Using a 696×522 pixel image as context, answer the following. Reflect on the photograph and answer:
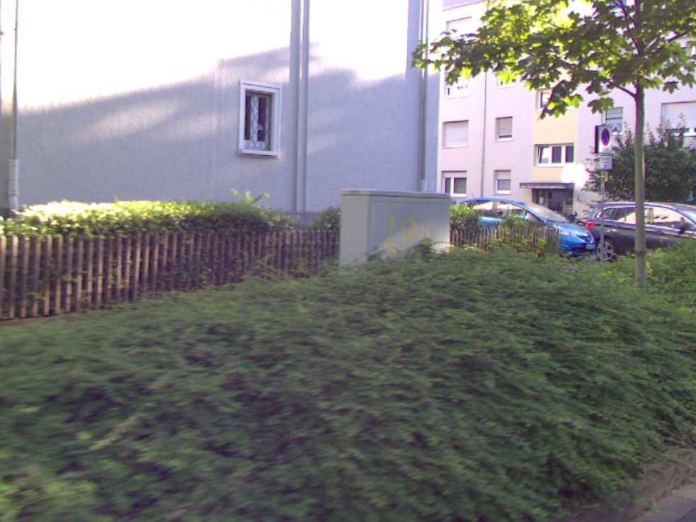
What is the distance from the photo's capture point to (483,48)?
8.33m

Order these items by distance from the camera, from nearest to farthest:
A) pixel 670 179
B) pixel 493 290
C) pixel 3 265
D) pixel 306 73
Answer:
pixel 493 290 → pixel 3 265 → pixel 306 73 → pixel 670 179

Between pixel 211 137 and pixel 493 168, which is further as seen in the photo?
pixel 493 168

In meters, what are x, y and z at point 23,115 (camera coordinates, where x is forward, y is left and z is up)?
(9.87, 4.85, 2.07)

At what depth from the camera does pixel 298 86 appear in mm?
13763

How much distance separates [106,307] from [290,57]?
298 inches

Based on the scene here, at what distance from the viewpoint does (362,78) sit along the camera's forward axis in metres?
14.9

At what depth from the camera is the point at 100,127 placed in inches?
425

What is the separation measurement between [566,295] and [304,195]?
30.8 ft

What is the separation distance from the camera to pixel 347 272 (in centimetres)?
518

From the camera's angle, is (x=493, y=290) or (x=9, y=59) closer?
(x=493, y=290)

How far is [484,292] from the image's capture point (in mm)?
4867

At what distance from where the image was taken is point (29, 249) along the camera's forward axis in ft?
22.0

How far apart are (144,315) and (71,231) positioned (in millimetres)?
1166

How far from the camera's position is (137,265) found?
25.0 feet

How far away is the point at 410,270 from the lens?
5.17 m

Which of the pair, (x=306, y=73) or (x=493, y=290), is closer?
(x=493, y=290)

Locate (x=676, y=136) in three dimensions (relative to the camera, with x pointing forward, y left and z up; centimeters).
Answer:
(2937, -1281, 480)

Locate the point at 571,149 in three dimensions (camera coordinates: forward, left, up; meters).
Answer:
(39.24, -11.85, 5.84)

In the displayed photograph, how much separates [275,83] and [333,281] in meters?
9.15

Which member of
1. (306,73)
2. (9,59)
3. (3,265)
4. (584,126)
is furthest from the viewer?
(584,126)

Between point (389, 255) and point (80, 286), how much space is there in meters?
3.67

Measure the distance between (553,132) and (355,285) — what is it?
33437 millimetres
